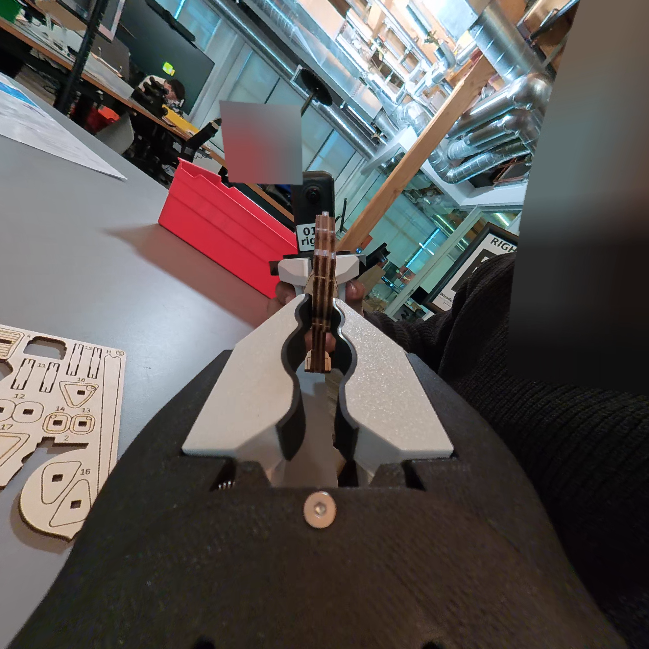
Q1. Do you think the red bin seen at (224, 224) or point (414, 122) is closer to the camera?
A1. The red bin seen at (224, 224)

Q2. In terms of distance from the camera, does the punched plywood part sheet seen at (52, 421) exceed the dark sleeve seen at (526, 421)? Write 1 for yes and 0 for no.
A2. 0

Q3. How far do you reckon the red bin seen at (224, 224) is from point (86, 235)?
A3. Roughly 18.5 centimeters

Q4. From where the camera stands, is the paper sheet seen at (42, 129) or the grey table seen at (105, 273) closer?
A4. The grey table

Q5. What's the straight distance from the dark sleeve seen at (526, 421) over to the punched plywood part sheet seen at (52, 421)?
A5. Roughly 32.3 centimeters

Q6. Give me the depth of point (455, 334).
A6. Roughly 34.8 centimeters

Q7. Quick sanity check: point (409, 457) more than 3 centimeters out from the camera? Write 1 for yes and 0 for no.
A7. 1

